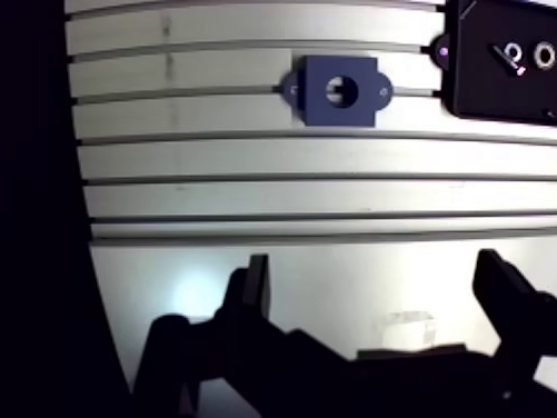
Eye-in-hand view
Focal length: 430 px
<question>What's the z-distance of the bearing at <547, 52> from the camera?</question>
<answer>16.4 in.</answer>
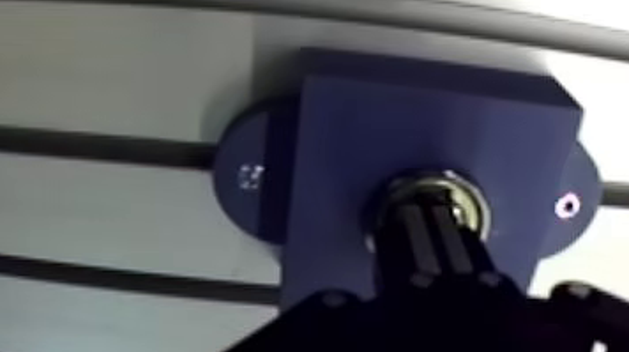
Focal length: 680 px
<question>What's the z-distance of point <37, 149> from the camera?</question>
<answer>8.0 in.</answer>
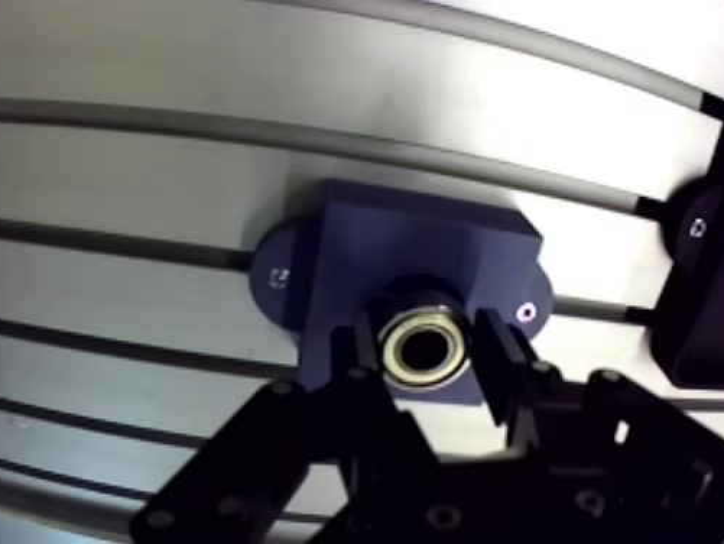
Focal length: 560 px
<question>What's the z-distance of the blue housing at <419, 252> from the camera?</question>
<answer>7.2 in.</answer>
